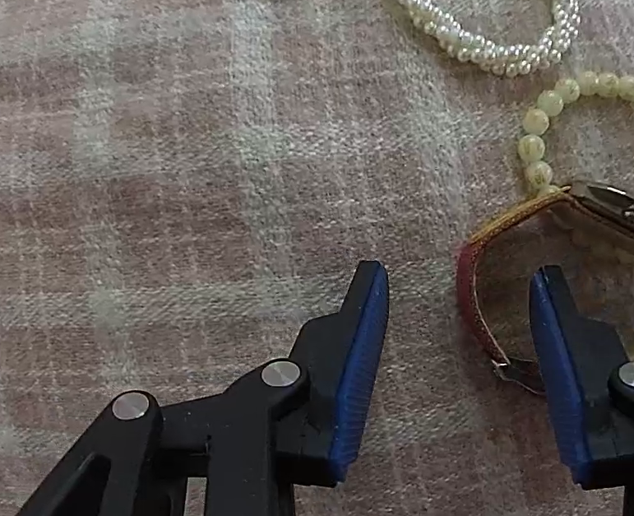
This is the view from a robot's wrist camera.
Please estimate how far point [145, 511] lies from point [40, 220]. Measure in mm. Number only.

96

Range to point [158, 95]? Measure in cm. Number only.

13.4

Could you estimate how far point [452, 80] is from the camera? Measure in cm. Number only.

13.2

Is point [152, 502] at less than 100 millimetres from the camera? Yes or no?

yes

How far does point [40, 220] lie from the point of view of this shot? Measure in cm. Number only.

13.2

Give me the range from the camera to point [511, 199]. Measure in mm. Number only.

130

